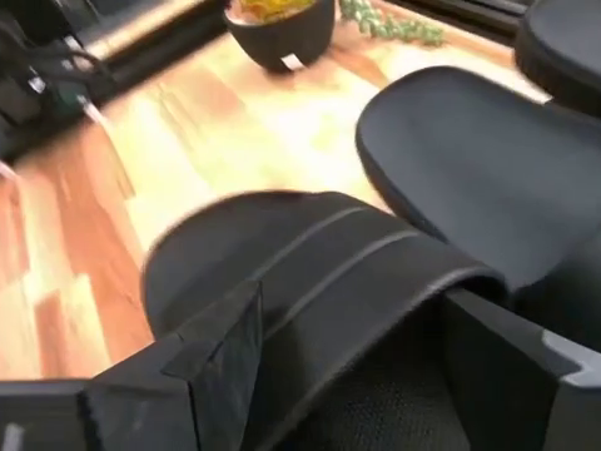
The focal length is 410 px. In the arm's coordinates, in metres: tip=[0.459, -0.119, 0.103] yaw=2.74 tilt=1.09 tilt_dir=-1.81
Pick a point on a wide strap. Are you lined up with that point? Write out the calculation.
Wide strap: at (317, 271)
Going straight down, the gripper lands at: (351, 294)
Error right in the picture ≈ -0.009 m
Error up in the picture ≈ 0.007 m
Picture right, in the arm's axes = (cos(yaw), sin(yaw)) = (cos(2.74), sin(2.74)) = (-0.920, 0.391)
Picture up, in the arm's axes = (-sin(yaw), cos(yaw)) = (-0.391, -0.920)
Move = error right × picture right + error up × picture up = -0.009 × (-0.920, 0.391) + 0.007 × (-0.391, -0.920) = (0.006, -0.010) m
Goal = tip + move = (0.459, -0.119) + (0.006, -0.010) = (0.465, -0.129) m
Distance to move = √(0.006² + (-0.010)²) = 0.012 m
Lined up (within 0.02 m)? 0.012 < 0.02, so yes
